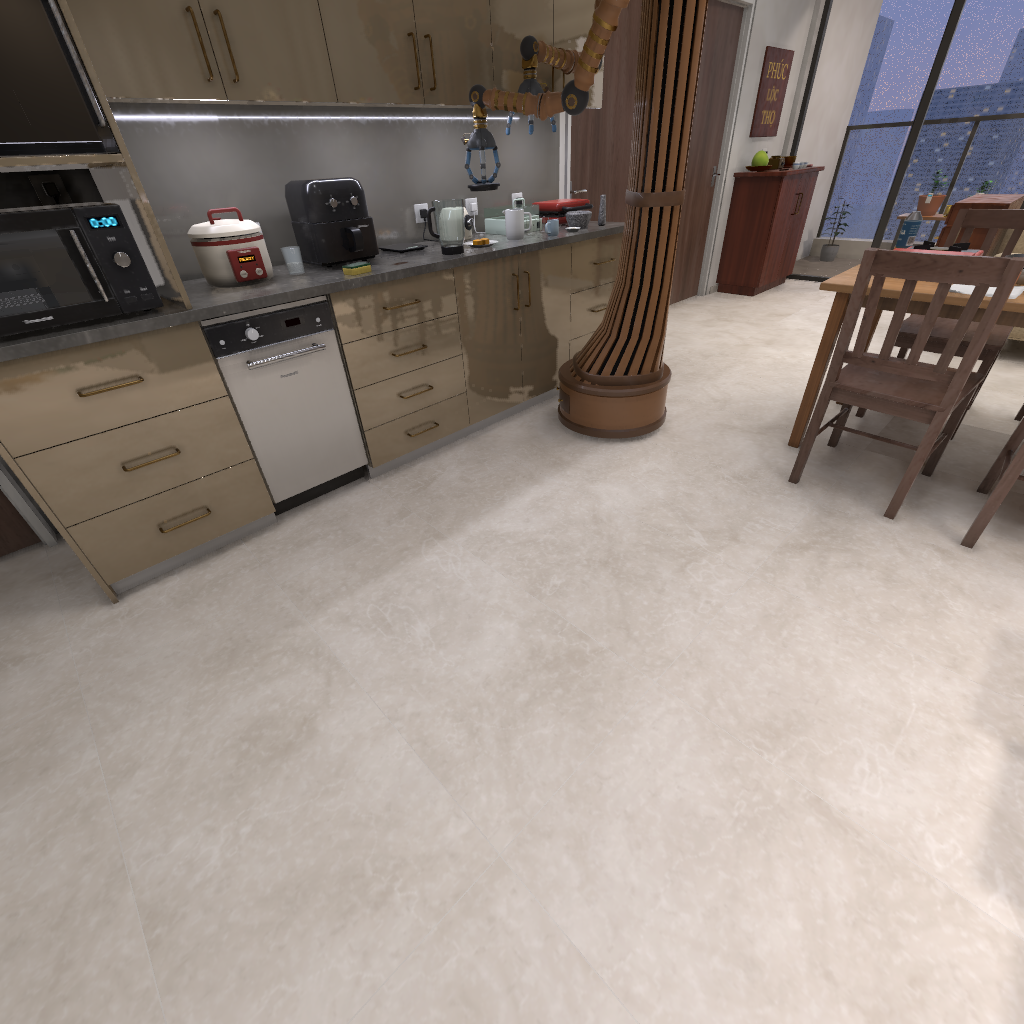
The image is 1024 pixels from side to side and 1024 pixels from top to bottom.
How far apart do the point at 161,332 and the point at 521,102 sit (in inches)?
64.53

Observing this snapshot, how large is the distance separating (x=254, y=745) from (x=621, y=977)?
3.253ft

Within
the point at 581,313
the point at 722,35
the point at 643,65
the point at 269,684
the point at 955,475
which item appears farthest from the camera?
the point at 722,35

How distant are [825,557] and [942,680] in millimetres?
516

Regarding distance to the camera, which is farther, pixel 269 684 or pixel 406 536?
pixel 406 536

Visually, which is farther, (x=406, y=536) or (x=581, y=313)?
(x=581, y=313)

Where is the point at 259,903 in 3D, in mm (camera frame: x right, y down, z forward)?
(-521, 808, 1004)

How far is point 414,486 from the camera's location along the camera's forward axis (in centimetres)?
227.6

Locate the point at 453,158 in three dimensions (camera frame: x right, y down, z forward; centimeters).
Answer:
(-30.8, -185.9, 255.6)

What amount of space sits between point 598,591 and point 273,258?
201.8 cm

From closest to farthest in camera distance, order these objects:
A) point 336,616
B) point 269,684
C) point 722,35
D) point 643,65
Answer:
point 269,684 → point 336,616 → point 643,65 → point 722,35

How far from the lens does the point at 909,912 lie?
942 mm

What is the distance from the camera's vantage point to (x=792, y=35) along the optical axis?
4208 millimetres

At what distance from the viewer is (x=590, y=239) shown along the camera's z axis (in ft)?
8.720

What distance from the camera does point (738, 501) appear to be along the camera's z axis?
2.056 meters

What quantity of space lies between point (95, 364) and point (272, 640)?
97.8 centimetres

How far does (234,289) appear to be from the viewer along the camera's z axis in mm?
1784

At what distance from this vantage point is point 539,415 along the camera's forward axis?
2.836 meters

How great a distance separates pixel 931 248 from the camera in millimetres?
2012

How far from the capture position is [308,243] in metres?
2.035

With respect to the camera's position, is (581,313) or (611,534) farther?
(581,313)

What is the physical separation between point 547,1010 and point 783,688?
0.927 meters

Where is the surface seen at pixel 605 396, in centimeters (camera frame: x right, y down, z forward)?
(46.2, -57.1, 240.2)
